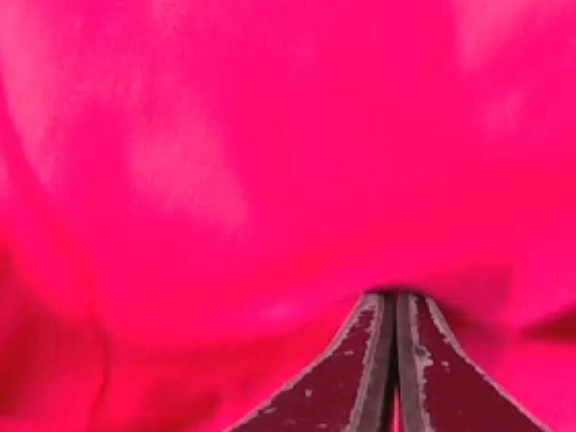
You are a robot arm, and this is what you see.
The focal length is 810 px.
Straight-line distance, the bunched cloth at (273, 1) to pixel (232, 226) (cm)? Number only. 4.3
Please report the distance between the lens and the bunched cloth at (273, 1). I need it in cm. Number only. 15.3
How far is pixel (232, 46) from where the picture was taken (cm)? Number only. 15.5
